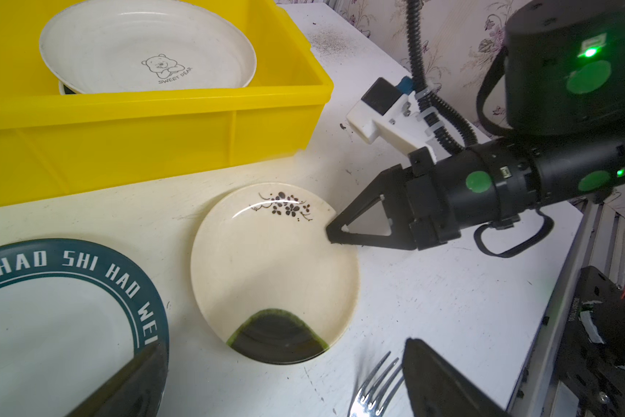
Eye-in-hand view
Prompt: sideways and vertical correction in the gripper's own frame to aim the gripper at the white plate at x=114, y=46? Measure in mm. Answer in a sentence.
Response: Aligning the claw with the white plate at x=114, y=46 in the gripper frame takes 188 mm left and 122 mm up.

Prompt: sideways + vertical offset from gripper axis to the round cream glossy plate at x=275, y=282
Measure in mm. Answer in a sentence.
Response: Move the gripper 9 mm left and 72 mm down.

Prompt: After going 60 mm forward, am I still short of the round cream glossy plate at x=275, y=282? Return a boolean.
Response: true

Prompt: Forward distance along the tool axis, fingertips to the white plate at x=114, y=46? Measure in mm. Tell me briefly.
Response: Roughly 262 mm ahead of the tips.

